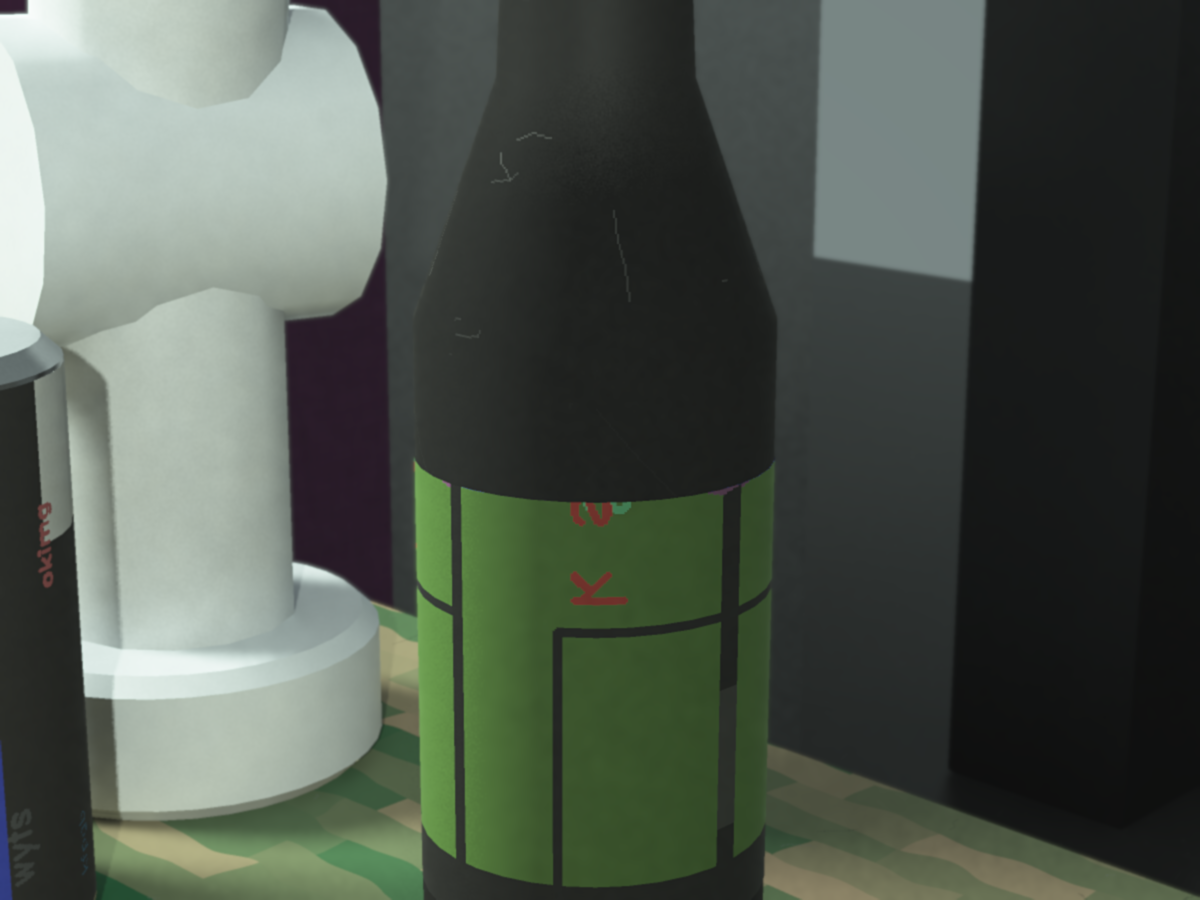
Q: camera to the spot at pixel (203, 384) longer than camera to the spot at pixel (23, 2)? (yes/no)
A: no
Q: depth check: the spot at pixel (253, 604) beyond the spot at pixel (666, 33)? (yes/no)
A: yes
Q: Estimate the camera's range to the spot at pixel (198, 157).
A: 0.466 m
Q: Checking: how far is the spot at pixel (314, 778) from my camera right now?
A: 0.504 m
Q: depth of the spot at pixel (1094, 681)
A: 2.379 m
